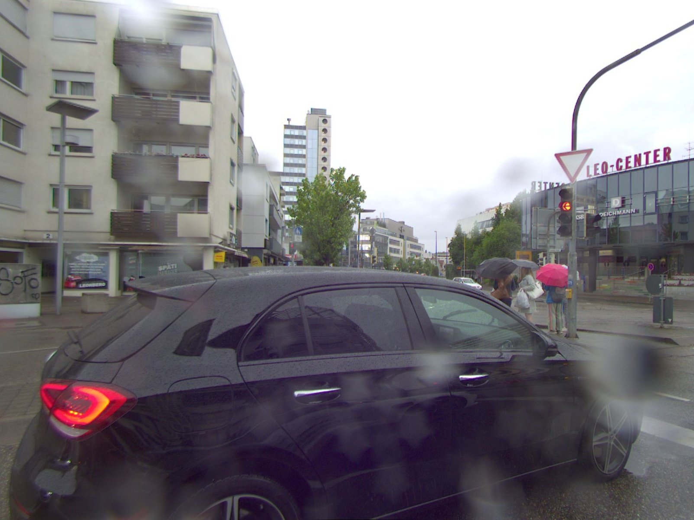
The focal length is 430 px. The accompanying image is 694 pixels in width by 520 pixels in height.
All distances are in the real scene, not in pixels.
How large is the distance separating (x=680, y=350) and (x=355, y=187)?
964 inches

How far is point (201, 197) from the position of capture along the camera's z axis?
24.5 m

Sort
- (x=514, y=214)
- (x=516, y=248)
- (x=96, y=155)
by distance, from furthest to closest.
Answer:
(x=514, y=214)
(x=516, y=248)
(x=96, y=155)

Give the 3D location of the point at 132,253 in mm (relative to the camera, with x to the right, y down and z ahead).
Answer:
(-11155, -324, 22688)

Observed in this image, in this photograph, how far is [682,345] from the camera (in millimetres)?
8662

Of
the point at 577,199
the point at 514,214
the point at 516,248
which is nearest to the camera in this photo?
the point at 577,199

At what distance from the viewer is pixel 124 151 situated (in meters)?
21.7

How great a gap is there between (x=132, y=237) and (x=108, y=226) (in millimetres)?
1147

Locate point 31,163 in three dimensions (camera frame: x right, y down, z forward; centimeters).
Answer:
(-1552, -457, 2168)

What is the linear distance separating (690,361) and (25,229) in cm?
2629

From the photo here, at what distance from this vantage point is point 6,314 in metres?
12.4

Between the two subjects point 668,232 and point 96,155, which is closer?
point 96,155

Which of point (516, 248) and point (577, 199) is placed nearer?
point (577, 199)

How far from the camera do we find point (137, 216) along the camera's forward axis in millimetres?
21719

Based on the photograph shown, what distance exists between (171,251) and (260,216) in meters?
10.9

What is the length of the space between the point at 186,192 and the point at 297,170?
7.88 meters

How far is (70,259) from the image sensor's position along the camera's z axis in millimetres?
21831

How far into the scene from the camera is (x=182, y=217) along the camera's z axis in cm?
2193

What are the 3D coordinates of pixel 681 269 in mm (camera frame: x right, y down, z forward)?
(30797, 814, 38181)

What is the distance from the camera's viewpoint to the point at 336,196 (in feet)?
99.5

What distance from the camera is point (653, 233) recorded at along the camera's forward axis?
38632mm

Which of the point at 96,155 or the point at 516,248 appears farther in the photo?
the point at 516,248

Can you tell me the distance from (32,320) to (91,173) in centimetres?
1145
